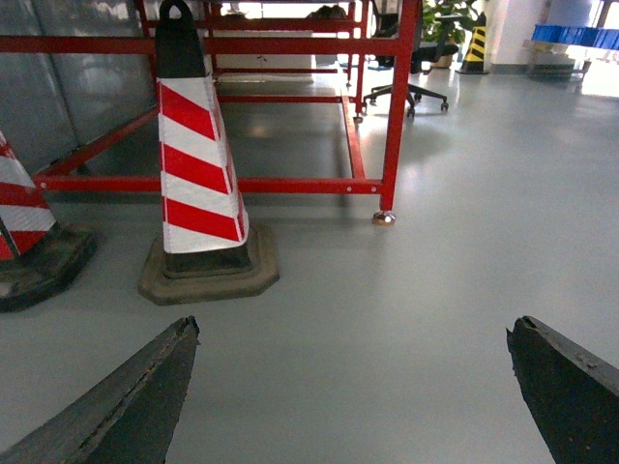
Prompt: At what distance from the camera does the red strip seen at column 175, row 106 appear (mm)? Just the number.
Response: 865

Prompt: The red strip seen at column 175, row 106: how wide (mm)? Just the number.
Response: 55

